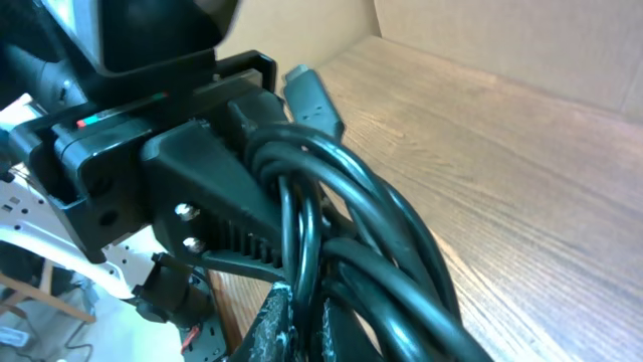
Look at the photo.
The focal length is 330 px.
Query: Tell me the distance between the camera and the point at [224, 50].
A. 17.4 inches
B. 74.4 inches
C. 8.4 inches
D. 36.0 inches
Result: D. 36.0 inches
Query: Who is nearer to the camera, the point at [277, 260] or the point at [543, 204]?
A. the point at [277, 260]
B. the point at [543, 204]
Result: A. the point at [277, 260]
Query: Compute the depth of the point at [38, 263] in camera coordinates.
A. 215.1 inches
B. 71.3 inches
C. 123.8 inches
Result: B. 71.3 inches
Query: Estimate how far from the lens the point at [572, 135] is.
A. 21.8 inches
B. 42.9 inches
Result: A. 21.8 inches
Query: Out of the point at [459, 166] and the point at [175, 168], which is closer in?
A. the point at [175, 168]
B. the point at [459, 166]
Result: A. the point at [175, 168]
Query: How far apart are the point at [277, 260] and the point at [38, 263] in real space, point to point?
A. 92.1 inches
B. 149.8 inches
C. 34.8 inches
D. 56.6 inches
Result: A. 92.1 inches
